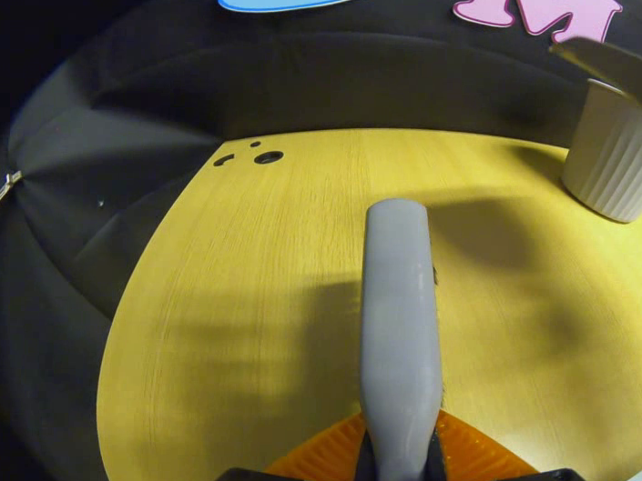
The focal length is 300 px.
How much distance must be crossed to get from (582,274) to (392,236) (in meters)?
0.301

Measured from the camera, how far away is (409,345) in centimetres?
10.2

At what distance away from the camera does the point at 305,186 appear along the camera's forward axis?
0.452 meters

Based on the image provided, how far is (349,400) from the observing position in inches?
7.67

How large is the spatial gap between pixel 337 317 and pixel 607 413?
28.7cm

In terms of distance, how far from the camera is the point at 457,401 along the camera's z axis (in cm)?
17.6

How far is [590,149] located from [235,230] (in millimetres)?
582

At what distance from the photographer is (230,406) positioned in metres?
0.203

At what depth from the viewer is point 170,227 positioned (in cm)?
42.2

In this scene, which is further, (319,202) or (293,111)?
(293,111)

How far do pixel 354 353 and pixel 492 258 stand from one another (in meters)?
0.200

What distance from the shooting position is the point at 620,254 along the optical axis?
25.8cm

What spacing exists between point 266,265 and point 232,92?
0.459 metres

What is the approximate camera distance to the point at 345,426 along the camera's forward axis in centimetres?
10.7

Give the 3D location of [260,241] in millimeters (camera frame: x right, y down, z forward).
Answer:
(-76, 0, 361)

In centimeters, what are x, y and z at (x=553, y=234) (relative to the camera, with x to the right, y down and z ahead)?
(31.3, -2.2, 30.7)

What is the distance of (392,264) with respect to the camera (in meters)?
0.128

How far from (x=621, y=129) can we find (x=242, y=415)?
63.6 cm

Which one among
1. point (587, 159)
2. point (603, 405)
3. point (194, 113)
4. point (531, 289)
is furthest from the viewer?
point (194, 113)

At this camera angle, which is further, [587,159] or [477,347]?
[587,159]

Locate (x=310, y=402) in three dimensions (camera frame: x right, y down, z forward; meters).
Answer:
(-0.017, 0.142, 0.198)

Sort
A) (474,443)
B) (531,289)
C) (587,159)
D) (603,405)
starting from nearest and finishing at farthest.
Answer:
(474,443) → (603,405) → (531,289) → (587,159)

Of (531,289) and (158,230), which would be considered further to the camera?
(158,230)
